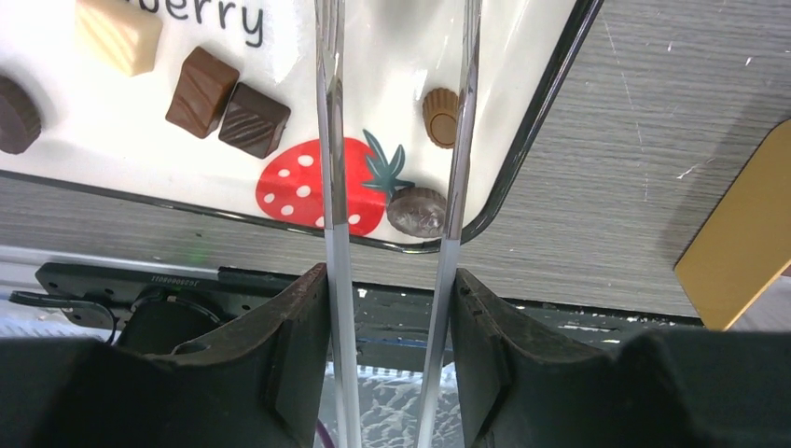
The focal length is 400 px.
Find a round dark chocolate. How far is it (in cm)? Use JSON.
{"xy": [416, 207], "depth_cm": 20.8}
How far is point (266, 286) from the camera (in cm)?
28.9
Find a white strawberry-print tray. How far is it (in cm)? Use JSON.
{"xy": [108, 147], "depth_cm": 21.4}
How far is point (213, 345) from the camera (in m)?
0.077
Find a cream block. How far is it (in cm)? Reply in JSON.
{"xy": [119, 30], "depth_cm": 15.9}
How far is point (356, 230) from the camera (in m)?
0.230
